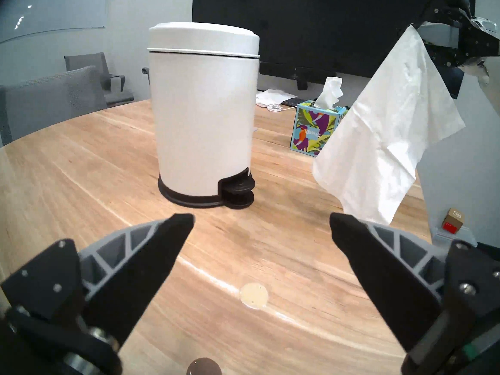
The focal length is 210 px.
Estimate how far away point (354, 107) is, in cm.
23.6
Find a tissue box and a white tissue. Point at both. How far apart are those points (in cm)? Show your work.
Tissue box: at (315, 124), depth ≈ 53.6 cm
White tissue: at (405, 111), depth ≈ 19.9 cm
Difference across the image ≈ 4.5 cm
Depth difference = 53.6 - 19.9 = 33.7 cm
Straight-line distance = √(difference across the image² + depth difference²) = √(4.5² + 33.7²) = 34.0 cm
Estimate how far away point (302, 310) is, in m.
0.21
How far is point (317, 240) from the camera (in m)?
0.31
